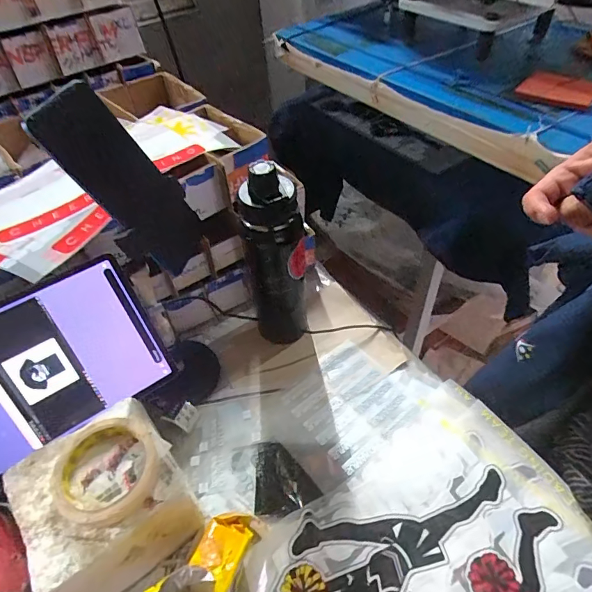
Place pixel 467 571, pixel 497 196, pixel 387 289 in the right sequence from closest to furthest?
1. pixel 467 571
2. pixel 497 196
3. pixel 387 289

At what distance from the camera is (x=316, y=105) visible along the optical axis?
830mm

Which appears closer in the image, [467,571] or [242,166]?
[467,571]

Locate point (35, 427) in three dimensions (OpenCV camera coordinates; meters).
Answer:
(-0.273, 0.138, 0.430)

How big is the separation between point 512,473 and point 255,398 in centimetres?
32.3

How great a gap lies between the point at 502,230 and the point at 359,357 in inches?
11.65

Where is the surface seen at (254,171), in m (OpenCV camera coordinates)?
(-0.045, -0.134, 0.444)

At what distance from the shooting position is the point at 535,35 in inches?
26.80

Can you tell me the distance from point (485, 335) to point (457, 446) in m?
1.12

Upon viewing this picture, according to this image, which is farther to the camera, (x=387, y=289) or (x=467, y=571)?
(x=387, y=289)

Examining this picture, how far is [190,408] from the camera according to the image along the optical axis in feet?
1.72

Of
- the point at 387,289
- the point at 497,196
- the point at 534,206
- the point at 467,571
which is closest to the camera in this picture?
the point at 534,206

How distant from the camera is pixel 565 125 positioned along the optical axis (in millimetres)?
516

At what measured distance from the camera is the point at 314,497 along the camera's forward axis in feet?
1.57

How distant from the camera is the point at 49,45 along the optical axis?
0.68m

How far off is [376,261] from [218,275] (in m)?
0.81

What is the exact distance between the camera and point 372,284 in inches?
52.54

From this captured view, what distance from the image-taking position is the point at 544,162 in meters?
0.49

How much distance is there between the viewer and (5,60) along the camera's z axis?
0.66 m

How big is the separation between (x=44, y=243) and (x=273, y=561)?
0.41 meters

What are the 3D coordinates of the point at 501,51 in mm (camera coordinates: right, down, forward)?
(342, -406, 685)

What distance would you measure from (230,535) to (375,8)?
0.96 metres

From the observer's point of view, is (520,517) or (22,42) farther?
(22,42)
